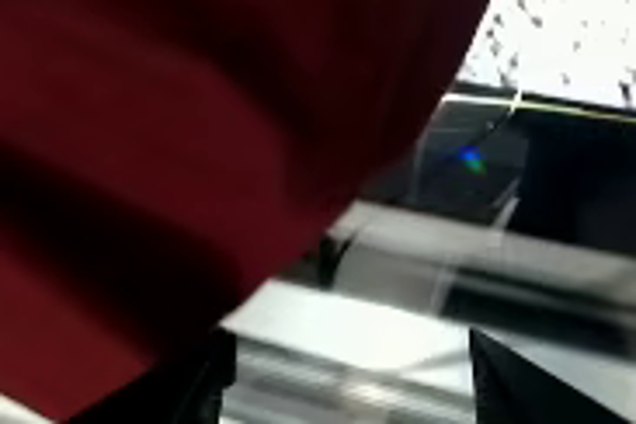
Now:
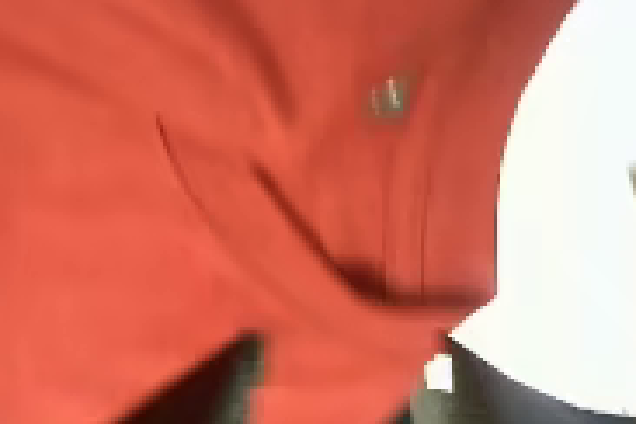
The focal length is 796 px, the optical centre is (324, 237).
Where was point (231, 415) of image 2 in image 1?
on the gripper
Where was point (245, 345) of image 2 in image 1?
on the gripper
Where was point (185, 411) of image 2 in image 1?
on the gripper
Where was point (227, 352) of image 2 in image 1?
on the gripper
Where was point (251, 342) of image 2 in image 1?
on the gripper
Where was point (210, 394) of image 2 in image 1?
on the gripper
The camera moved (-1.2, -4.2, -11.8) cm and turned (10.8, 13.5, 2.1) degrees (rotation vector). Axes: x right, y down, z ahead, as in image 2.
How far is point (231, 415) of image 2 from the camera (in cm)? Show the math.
Match in image 1: it moves with the camera, so can't triangulate
Estimated depth ≈ 13.5 cm
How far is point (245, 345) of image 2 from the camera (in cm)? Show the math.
Match in image 1: it moves with the camera, so can't triangulate
Estimated depth ≈ 15.5 cm
